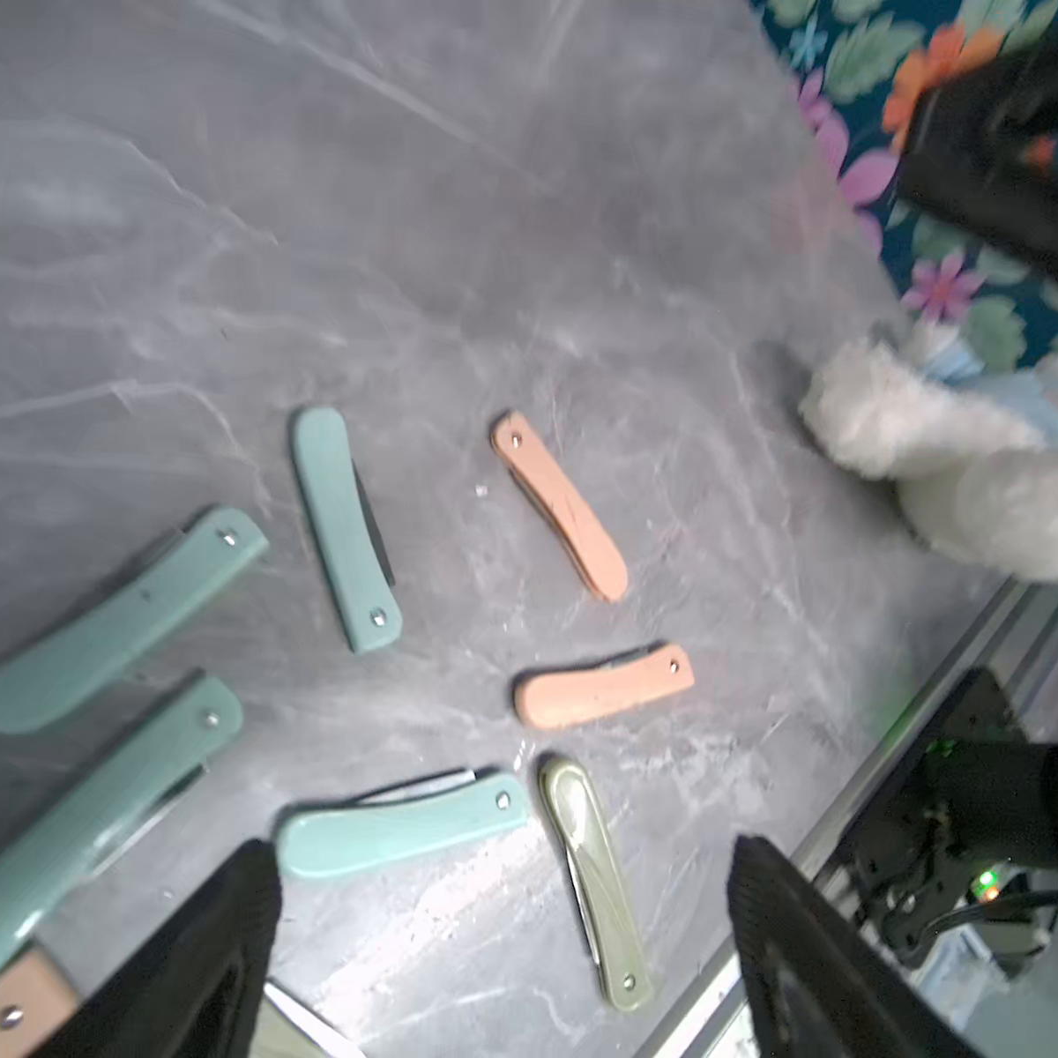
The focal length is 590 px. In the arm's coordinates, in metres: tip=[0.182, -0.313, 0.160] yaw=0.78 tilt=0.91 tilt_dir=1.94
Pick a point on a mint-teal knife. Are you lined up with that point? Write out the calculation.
Mint-teal knife: pixel (398, 830)
Where the gripper would land if it went straight down: (339, 807)
Gap right in the image ≈ 0.023 m
Gap up in the image ≈ -0.008 m
Image right, in the arm's axes = (cos(yaw), sin(yaw)) = (cos(0.78), sin(0.78)) = (0.711, 0.703)
Image up, in the arm's axes = (-sin(yaw), cos(yaw)) = (-0.703, 0.711)
Move = gap right * image right + gap up * image up = 0.023 * (0.711, 0.703) + (-0.008) * (-0.703, 0.711) = (0.022, 0.010) m
Goal = tip + move = (0.182, -0.313) + (0.022, 0.010) = (0.204, -0.303) m
Length of the move = sqrt(0.022^2 + 0.010^2) = 0.024 m
Lined up (within 0.02 m)? 0.024 >= 0.02, so no
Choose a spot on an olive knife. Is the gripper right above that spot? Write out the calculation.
Olive knife: pixel (592, 879)
Where the gripper would land if it went straight down: (339, 807)
Gap right in the image ≈ 0.106 m
Gap up in the image ≈ -0.031 m
Image right, in the arm's axes = (cos(yaw), sin(yaw)) = (cos(0.78), sin(0.78)) = (0.711, 0.703)
Image up, in the arm's axes = (-sin(yaw), cos(yaw)) = (-0.703, 0.711)
Move = gap right * image right + gap up * image up = 0.106 * (0.711, 0.703) + (-0.031) * (-0.703, 0.711) = (0.097, 0.052) m
Goal = tip + move = (0.182, -0.313) + (0.097, 0.052) = (0.279, -0.261) m
Length of the move = sqrt(0.097^2 + 0.052^2) = 0.110 m
Lined up (within 0.02 m)? 0.110 >= 0.02, so no
